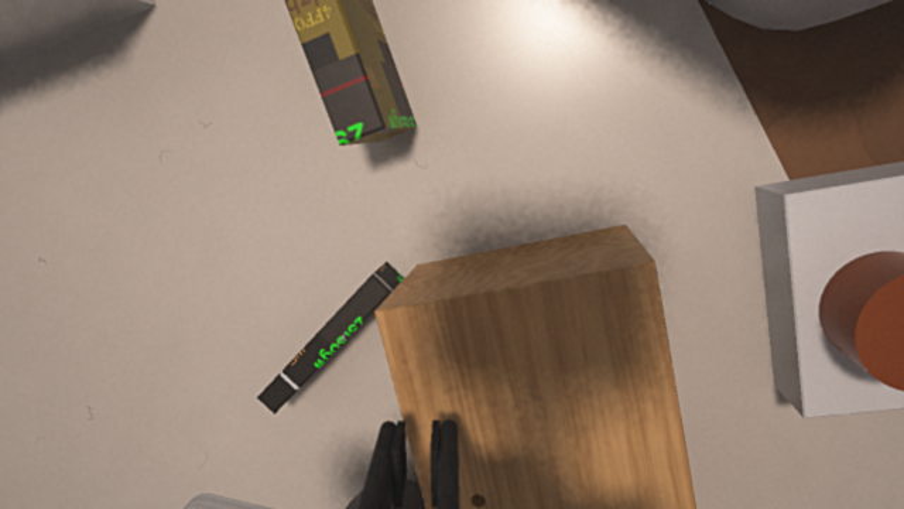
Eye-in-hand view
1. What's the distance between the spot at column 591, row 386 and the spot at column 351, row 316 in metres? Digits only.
0.082
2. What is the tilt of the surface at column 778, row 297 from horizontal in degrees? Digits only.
90
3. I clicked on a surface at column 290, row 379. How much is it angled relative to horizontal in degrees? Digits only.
0
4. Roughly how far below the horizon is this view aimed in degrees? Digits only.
75
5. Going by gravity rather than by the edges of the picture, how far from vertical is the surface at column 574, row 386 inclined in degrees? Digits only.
90
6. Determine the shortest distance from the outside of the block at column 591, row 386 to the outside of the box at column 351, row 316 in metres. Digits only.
0.005
